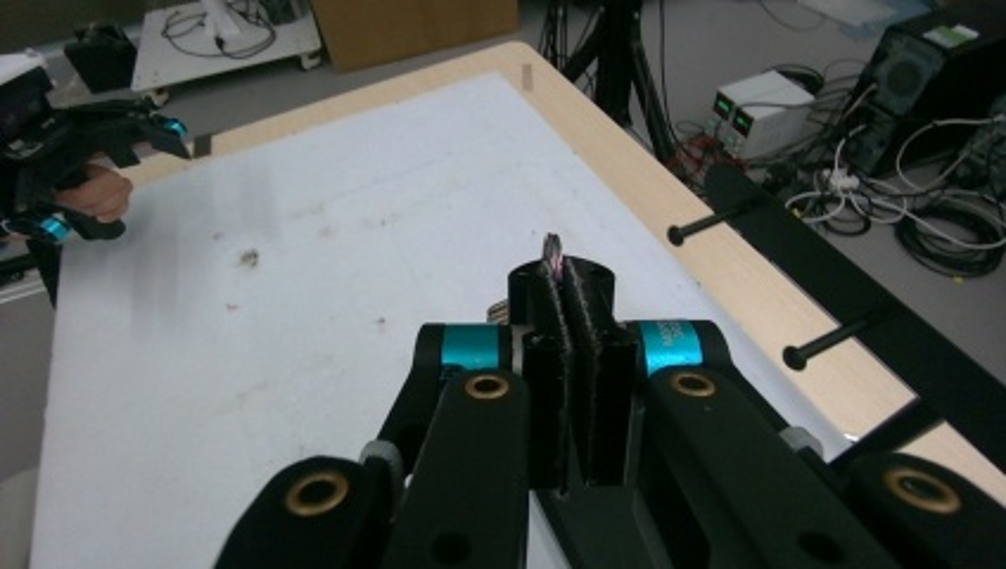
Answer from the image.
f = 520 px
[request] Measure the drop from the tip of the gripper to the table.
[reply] 25.3 cm
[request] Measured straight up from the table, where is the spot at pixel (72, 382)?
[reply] 0.0 cm
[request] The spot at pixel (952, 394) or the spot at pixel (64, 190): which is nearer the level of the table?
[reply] the spot at pixel (64, 190)
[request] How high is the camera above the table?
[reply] 34.6 cm
